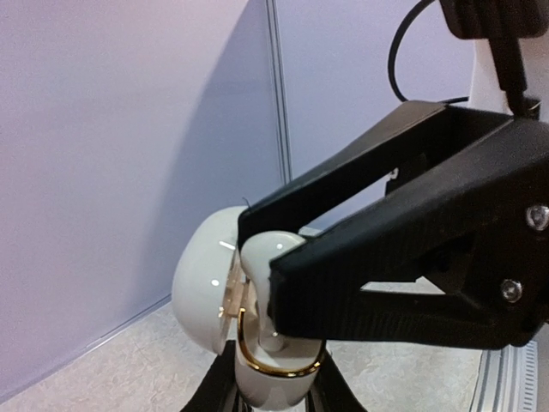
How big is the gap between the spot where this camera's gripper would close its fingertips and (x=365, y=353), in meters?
0.496

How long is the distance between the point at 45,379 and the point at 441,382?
79.5cm

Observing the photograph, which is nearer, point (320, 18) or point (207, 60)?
point (207, 60)

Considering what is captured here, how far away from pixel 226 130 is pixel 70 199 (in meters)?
0.473

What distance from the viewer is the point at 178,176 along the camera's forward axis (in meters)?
0.717

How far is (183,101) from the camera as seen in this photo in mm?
691

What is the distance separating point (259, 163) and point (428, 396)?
80.3 centimetres

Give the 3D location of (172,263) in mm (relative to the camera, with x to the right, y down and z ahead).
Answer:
(-263, 164, 733)

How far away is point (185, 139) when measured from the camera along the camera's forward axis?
71.7 cm

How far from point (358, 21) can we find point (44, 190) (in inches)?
35.55

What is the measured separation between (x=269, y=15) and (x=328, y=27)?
23.1 centimetres

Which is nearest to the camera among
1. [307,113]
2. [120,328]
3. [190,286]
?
[190,286]

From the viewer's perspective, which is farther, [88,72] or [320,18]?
[320,18]

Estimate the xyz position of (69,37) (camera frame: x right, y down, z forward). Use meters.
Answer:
(-0.410, -0.334, 0.430)

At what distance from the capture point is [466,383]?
36.8cm

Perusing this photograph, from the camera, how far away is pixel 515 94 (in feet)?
0.240

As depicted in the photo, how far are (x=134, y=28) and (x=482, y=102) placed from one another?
70.0 cm

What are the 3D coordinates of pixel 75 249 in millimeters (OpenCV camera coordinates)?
(-416, 100, 520)

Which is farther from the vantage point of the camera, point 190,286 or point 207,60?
point 207,60

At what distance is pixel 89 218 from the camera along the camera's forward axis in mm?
542

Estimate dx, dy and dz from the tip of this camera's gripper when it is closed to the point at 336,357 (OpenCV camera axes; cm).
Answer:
(12.2, 24.2, 39.9)

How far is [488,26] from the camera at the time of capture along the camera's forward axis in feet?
0.214

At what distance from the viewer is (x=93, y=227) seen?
55.0 cm

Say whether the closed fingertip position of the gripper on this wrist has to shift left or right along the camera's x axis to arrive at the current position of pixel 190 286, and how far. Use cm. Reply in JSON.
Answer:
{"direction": "left", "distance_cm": 2.0}

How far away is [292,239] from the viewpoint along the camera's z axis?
0.067 meters

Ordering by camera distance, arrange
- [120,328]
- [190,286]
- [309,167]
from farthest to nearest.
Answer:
[309,167] → [120,328] → [190,286]

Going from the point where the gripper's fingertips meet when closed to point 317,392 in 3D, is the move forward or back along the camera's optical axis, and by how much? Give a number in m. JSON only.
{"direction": "back", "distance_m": 0.027}
